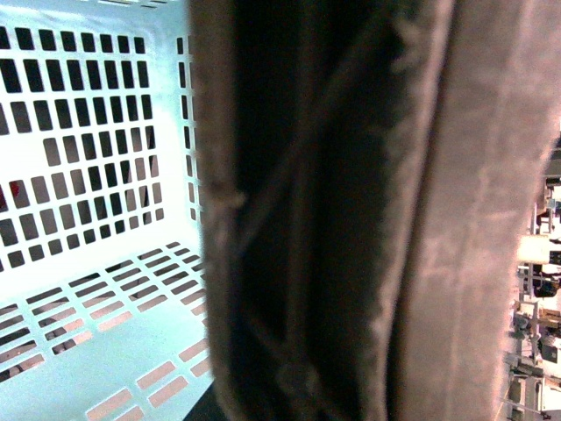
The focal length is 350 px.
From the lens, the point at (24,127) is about 24 cm away.
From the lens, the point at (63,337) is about 24 cm away.
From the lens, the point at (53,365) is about 22 cm away.
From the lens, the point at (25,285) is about 28 cm away.
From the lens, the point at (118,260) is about 32 cm away.
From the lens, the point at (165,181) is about 33 cm away.
